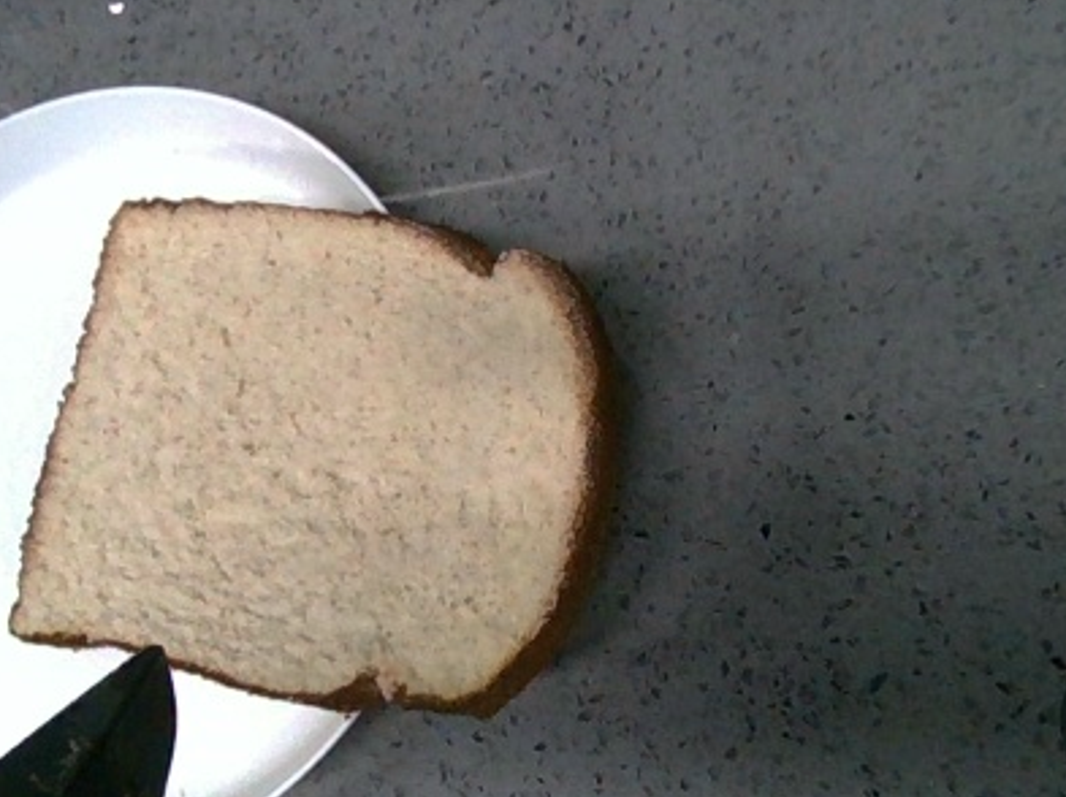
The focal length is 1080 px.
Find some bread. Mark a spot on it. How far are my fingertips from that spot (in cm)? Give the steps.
Where the fingertips would meet: at (596, 678), depth ≈ 10.0 cm
Bread: at (326, 470), depth ≈ 22.3 cm
Forward = object depth - fingertip depth = 22.3 - 10.0 = 12.3 cm
Right of the fingertips ≈ -4.6 cm
Down from the fingertips ≈ -1.5 cm
Total distance = √(forward² + right² + down²) = √(12.3² + (-4.6)² + (-1.5)²) = 13.2 cm
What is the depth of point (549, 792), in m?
0.23
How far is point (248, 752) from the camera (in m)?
0.24
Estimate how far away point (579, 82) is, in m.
0.26
